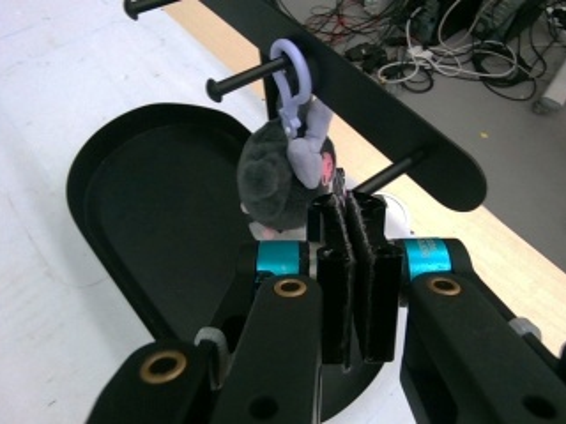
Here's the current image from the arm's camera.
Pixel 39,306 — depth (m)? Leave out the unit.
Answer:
0.292
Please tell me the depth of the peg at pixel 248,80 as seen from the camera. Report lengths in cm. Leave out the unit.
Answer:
14.6
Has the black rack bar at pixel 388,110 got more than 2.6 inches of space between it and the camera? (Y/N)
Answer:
Y
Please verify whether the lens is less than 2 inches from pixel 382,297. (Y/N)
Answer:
N
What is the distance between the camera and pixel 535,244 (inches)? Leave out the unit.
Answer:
42.1
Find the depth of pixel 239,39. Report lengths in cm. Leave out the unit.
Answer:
47.1
